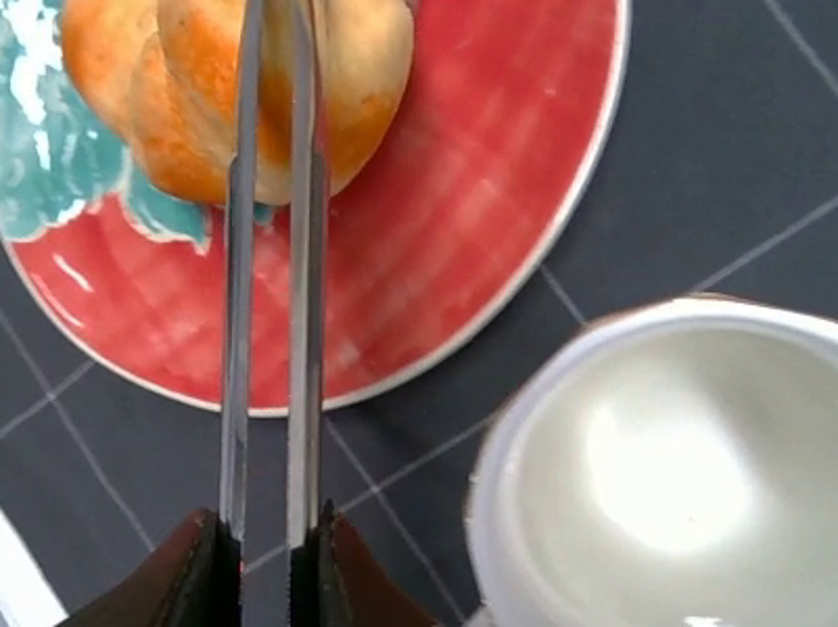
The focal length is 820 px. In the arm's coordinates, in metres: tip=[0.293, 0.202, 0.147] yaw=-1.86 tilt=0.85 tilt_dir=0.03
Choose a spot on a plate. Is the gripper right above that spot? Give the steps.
Plate: at (469, 191)
Where the gripper would land: (418, 455)
Offset right in the image ≈ 0.017 m
Offset up in the image ≈ 0.081 m
Image right, in the arm's axes = (cos(yaw), sin(yaw)) = (cos(-1.86), sin(-1.86)) = (-0.285, -0.958)
Image up, in the arm's axes = (-sin(yaw), cos(yaw)) = (0.958, -0.285)
Move = offset right × image right + offset up × image up = 0.017 × (-0.285, -0.958) + 0.081 × (0.958, -0.285) = (0.073, -0.039) m
Goal = tip + move = (0.293, 0.202) + (0.073, -0.039) = (0.366, 0.163) m
Distance to move = √(0.073² + (-0.039)²) = 0.083 m
Lined up (within 0.02 m)? 0.083 ≥ 0.02, so no
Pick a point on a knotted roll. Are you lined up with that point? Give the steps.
Knotted roll: at (182, 3)
Where the gripper would land: (418, 455)
Offset right in the image ≈ -0.046 m
Offset up in the image ≈ 0.120 m
Image right, in the arm's axes = (cos(yaw), sin(yaw)) = (cos(-1.86), sin(-1.86)) = (-0.285, -0.958)
Image up, in the arm's axes = (-sin(yaw), cos(yaw)) = (0.958, -0.285)
Move = offset right × image right + offset up × image up = -0.046 × (-0.285, -0.958) + 0.120 × (0.958, -0.285) = (0.128, 0.010) m
Goal = tip + move = (0.293, 0.202) + (0.128, 0.010) = (0.421, 0.212) m
Distance to move = √(0.128² + 0.010²) = 0.128 m
Lined up (within 0.02 m)? 0.128 ≥ 0.02, so no
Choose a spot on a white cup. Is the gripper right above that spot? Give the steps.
White cup: at (719, 488)
Where the gripper would land: (418, 455)
Offset right in the image ≈ 0.089 m
Offset up in the image ≈ -0.005 m
Image right, in the arm's axes = (cos(yaw), sin(yaw)) = (cos(-1.86), sin(-1.86)) = (-0.285, -0.958)
Image up, in the arm's axes = (-sin(yaw), cos(yaw)) = (0.958, -0.285)
Move = offset right × image right + offset up × image up = 0.089 × (-0.285, -0.958) + (-0.005) × (0.958, -0.285) = (-0.030, -0.084) m
Goal = tip + move = (0.293, 0.202) + (-0.030, -0.084) = (0.263, 0.118) m
Distance to move = √((-0.030)² + (-0.084)²) = 0.089 m
Lined up (within 0.02 m)? 0.089 ≥ 0.02, so no
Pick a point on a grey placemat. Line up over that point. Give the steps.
Grey placemat: at (790, 153)
Where the gripper would land: (418, 455)
Offset right in the image ≈ 0.103 m
Offset up in the image ≈ 0.089 m
Image right, in the arm's axes = (cos(yaw), sin(yaw)) = (cos(-1.86), sin(-1.86)) = (-0.285, -0.958)
Image up, in the arm's axes = (-sin(yaw), cos(yaw)) = (0.958, -0.285)
Move = offset right × image right + offset up × image up = 0.103 × (-0.285, -0.958) + 0.089 × (0.958, -0.285) = (0.056, -0.124) m
Goal = tip + move = (0.293, 0.202) + (0.056, -0.124) = (0.349, 0.078) m
Distance to move = √(0.056² + (-0.124)²) = 0.136 m
Already lined up (within 0.02 m)? 0.136 ≥ 0.02, so no
